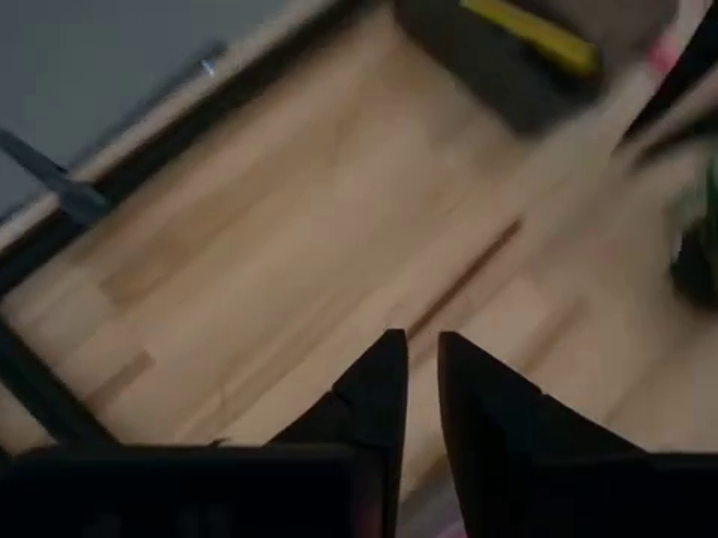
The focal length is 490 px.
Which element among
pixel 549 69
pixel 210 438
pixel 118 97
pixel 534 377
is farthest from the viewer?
pixel 118 97

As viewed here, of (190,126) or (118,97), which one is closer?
(190,126)

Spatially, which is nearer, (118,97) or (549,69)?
(549,69)

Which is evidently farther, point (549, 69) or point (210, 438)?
point (549, 69)

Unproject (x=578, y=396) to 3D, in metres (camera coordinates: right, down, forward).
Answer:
(0.179, 0.105, 0.384)

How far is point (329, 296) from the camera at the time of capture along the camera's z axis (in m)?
0.378

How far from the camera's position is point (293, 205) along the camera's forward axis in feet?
1.270

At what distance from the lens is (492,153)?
410mm

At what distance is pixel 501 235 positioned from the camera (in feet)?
1.309

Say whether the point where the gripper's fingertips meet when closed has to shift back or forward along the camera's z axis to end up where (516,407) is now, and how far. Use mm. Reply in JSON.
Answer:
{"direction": "back", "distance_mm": 40}

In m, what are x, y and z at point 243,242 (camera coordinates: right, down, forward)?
(-0.089, -0.020, 0.379)

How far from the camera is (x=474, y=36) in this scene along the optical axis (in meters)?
0.362

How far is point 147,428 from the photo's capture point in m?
0.352

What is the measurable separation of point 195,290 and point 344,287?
0.112m

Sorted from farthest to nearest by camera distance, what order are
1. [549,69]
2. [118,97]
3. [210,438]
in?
1. [118,97]
2. [549,69]
3. [210,438]

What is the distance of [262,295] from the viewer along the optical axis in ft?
1.227

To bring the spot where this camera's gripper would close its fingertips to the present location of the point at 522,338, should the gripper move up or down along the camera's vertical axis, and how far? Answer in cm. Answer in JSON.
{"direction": "down", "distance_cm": 3.7}

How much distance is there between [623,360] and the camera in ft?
1.286

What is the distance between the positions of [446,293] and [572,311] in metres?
0.109

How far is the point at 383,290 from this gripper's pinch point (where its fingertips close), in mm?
275

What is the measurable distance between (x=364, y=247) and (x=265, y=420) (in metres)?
0.151

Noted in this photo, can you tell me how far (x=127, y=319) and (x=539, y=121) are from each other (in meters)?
0.349

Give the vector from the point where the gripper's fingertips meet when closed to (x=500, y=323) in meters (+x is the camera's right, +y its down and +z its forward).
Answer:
(0.099, 0.024, 0.279)

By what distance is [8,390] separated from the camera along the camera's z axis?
0.335m

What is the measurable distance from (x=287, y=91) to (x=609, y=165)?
0.286 metres

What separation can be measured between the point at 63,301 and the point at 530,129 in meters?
0.382

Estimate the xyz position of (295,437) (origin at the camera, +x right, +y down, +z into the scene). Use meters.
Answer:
(-0.008, 0.022, 0.062)
